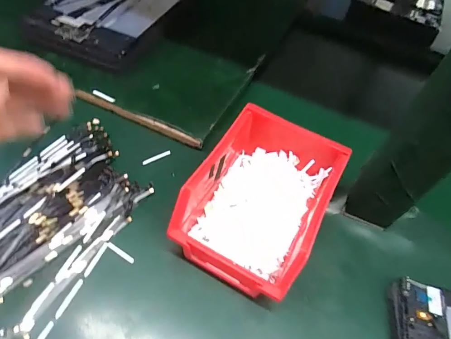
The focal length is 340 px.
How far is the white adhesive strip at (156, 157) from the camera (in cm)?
36.4
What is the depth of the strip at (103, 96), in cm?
39.2
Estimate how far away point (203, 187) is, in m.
0.264
